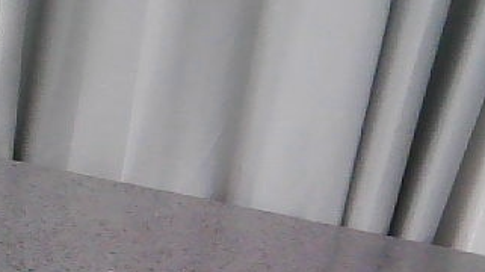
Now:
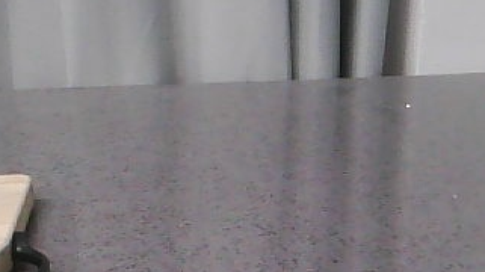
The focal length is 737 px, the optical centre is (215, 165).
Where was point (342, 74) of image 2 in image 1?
[391, 233]
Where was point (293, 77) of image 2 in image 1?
[343, 224]
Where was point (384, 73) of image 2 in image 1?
[435, 241]
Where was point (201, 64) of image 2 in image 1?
[256, 188]
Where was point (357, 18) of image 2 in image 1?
[421, 182]
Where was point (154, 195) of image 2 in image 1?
out of view
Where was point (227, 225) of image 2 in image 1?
out of view
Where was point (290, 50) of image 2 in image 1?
[347, 196]
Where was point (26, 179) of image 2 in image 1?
out of view
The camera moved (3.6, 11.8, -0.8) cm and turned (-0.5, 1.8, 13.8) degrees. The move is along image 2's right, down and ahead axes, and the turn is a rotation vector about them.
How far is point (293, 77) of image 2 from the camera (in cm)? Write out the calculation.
In image 1: (343, 224)
Lens distortion: small
With the camera's turn undone = (343, 224) rotated by (0.5, -1.8, -13.8) degrees = (329, 188)
Shift in y = 188 - 77 = 111 px
Pixels from centre = 188 - 165 = 23 px
Depth = (focal length * move down - pixels from centre * move ahead) / shift = (737 * 11.8 - 23 * (-0.8)) / 111 = (8696.6 - (-18.4)) / 111 = 8715 / 111 = 78.5 cm
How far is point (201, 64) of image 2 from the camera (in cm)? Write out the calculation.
In image 1: (256, 188)
Lens distortion: small
With the camera's turn undone = (256, 188) rotated by (0.5, -1.8, -13.8) degrees = (237, 174)
Shift in y = 174 - 64 = 110 px
Pixels from centre = 174 - 165 = 9 px
Depth = (focal length * move down - pixels from centre * move ahead) / shift = (737 * 11.8 - 9 * (-0.8)) / 110 = (8696.6 - (-7.2)) / 110 = 8703.8 / 110 = 79.1 cm
